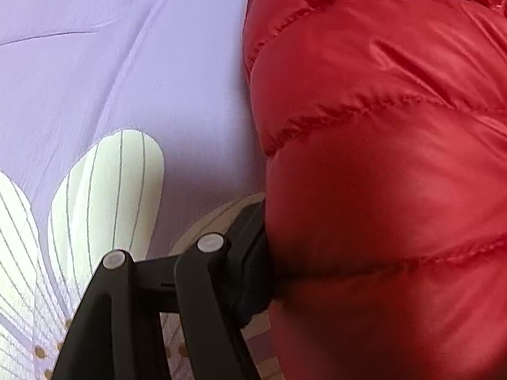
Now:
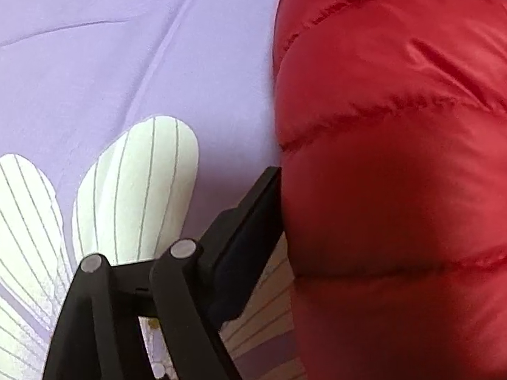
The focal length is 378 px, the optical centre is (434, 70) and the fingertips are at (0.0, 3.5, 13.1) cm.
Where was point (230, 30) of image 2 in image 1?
[195, 40]
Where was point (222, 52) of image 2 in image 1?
[187, 63]
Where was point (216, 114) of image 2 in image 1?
[184, 123]
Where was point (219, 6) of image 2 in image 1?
[184, 17]
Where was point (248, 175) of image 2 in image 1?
[214, 183]
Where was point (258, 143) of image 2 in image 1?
[223, 152]
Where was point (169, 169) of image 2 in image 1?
[137, 180]
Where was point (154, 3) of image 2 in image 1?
[121, 14]
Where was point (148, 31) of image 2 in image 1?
[115, 42]
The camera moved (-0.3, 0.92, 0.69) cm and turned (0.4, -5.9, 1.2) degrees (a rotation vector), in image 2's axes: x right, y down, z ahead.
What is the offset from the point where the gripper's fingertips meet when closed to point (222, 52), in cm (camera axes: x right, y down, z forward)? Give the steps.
Match in image 1: (187, 63)
Lens distortion: too large to triangulate
Estimated depth ~ 16.1 cm
Right of the camera ~ -10.2 cm
Down from the camera ~ -0.9 cm
From the fingertips = (right, down, depth) - fingertips = (-10.2, -0.9, 16.1) - (0.0, 3.5, 13.1) = (-10.2, -4.4, 3.0) cm
Is that point where the fingertips would close? no
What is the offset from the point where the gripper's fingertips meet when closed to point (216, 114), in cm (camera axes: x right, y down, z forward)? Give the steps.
Match in image 1: (184, 123)
Lens distortion: too large to triangulate
Estimated depth ~ 14.5 cm
Right of the camera ~ -9.6 cm
Down from the camera ~ 1.9 cm
From the fingertips = (right, down, depth) - fingertips = (-9.6, 1.9, 14.5) - (0.0, 3.5, 13.1) = (-9.6, -1.6, 1.4) cm
Is that point where the fingertips would close? no
